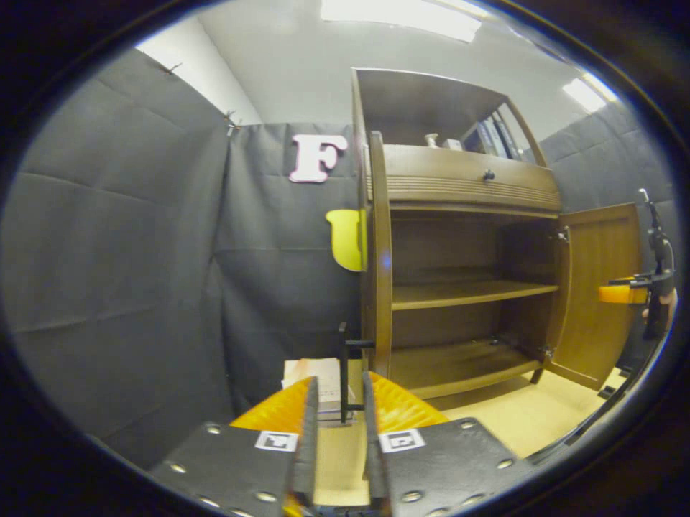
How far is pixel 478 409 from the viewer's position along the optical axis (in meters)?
0.478

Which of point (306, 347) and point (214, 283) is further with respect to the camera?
point (306, 347)

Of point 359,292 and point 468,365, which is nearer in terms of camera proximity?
point 468,365

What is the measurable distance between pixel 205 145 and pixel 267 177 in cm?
40.9

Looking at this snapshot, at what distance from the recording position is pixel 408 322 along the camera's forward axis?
0.863 meters

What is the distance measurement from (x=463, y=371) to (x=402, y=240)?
1.955ft

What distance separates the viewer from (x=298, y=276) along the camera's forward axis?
106.0cm

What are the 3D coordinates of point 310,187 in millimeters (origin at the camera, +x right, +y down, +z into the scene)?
(-174, -416, 1127)

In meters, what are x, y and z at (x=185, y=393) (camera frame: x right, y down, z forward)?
(-0.599, 0.581, 0.567)

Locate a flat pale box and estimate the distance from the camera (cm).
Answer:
[323, 373], 65.0 cm

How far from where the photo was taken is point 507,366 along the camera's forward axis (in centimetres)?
56.6

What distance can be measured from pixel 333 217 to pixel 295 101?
84.94 inches

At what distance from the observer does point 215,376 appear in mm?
739

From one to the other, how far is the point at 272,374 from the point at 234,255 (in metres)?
0.687

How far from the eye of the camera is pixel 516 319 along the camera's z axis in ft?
2.394

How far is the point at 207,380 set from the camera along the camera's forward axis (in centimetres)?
69.3

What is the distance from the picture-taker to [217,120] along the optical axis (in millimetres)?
960

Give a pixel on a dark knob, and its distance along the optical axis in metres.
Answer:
(488, 174), 0.470 metres

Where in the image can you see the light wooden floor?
[525, 416]

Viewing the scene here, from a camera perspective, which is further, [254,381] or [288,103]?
[288,103]
